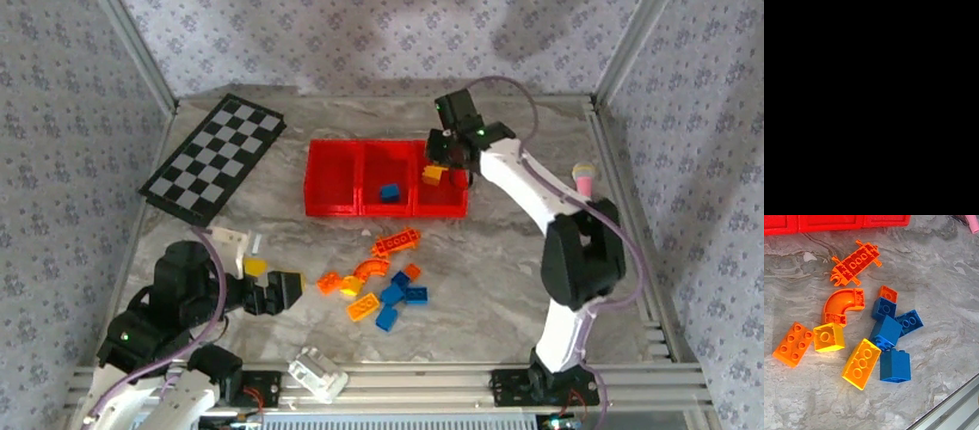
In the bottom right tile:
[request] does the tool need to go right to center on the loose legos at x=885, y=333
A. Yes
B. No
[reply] A
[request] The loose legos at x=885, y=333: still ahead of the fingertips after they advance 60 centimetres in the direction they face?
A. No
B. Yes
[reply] A
